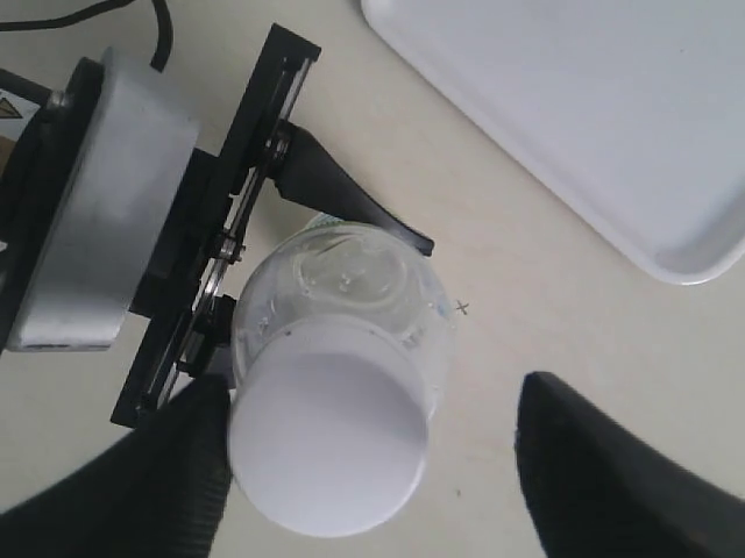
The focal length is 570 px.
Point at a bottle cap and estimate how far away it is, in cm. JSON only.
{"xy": [327, 446], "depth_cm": 11.1}
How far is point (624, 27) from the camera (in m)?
0.328
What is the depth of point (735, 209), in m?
0.316
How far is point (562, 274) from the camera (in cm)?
32.8
